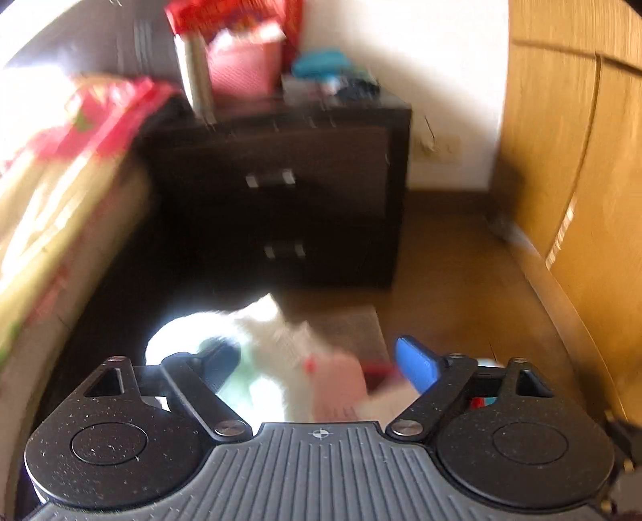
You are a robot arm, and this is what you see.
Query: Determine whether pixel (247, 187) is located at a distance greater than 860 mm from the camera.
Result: No
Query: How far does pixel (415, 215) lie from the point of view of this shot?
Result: Around 1057 mm
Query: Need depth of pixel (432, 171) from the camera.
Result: Around 962 mm
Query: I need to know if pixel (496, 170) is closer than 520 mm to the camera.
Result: No
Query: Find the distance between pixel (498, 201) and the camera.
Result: Around 917 mm
